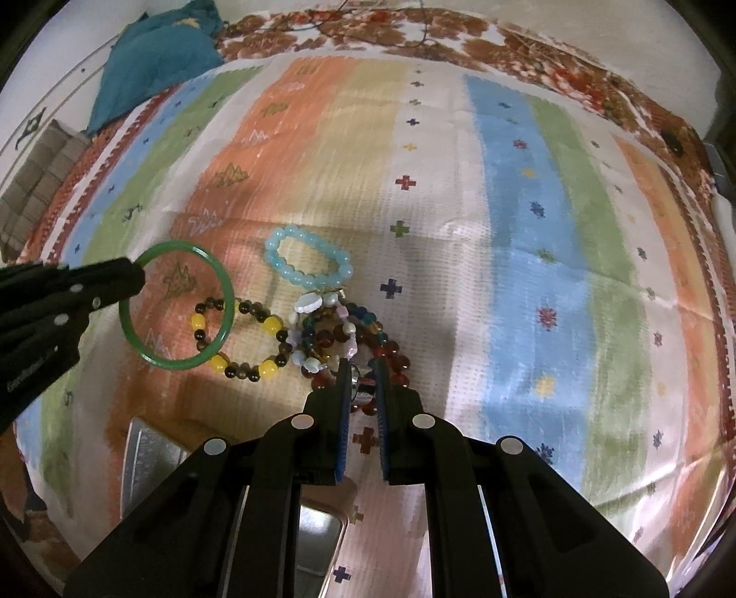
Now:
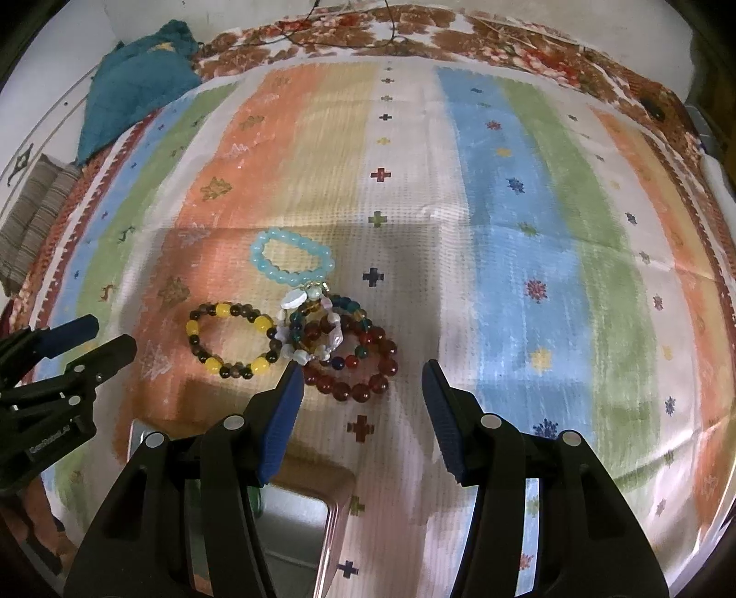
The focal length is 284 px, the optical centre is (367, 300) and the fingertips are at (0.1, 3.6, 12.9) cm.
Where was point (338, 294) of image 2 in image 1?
[354, 303]
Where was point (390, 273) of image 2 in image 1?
[409, 287]
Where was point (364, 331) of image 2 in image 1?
[379, 345]
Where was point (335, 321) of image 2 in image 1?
[350, 331]
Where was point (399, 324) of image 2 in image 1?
[414, 341]
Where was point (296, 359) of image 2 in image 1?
[306, 367]
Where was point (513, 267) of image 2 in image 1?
[528, 293]
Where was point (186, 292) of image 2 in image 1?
[192, 283]
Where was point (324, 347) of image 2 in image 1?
[338, 357]
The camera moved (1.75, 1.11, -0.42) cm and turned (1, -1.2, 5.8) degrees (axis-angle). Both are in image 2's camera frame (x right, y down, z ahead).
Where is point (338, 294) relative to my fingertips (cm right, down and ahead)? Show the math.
Match in image 1: (354, 303)
Lens distortion: small
Without the rotation = (354, 303) rotated by (-1, 1.2, -5.8) degrees = (361, 309)
Parallax in x = 361 − 338 = 23 px
Pixels from centre = 361 − 367 = -6 px
Depth = (focal length × move right − pixels from centre × move ahead) / parallax = (284 × 1.75 − (-6) × (-0.42)) / 23 = (497 − 2.52) / 23 = 494.48 / 23 = 21.5 cm
Right of the camera = (x − centre x) × depth / focal length = (338 − 367) × 21.5 / 284 = -2.2 cm
Down from the camera = (y − centre y) × depth / focal length = (294 − 300) × 21.5 / 284 = -0.5 cm
From the fingertips = (right, down, depth) − fingertips = (-2.2, -0.5, 21.5) − (0.1, 3.6, 12.9) = (-2.3, -4.1, 8.6) cm
Between the fingers? no
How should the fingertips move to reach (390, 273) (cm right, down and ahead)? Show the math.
Match in image 1: (409, 287)
Lens distortion: small
Without the rotation = (409, 287) rotated by (-1, 1.2, -5.8) degrees = (414, 287)
Parallax in x = 414 − 390 = 24 px
Pixels from centre = 414 − 367 = 47 px
Depth = (focal length × move right − pixels from centre × move ahead) / parallax = (284 × 1.75 − 47 × (-0.42)) / 24 = (497 − (-19.74)) / 24 = 516.74 / 24 = 21.5 cm
Right of the camera = (x − centre x) × depth / focal length = (390 − 367) × 21.5 / 284 = 1.7 cm
Down from the camera = (y − centre y) × depth / focal length = (273 − 300) × 21.5 / 284 = -2.0 cm
From the fingertips = (right, down, depth) − fingertips = (1.7, -2.0, 21.5) − (0.1, 3.6, 12.9) = (1.6, -5.6, 8.6) cm
Between the fingers? no
